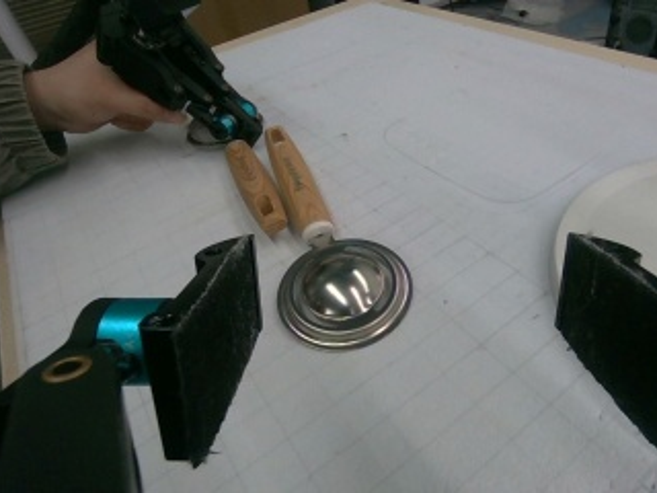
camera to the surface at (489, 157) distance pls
12 in

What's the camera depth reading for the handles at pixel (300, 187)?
11 in

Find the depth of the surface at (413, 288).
9 in

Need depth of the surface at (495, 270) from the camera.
9 in

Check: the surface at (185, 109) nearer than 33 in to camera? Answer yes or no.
yes

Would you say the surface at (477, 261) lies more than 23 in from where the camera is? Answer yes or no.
no

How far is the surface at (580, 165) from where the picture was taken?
11 in

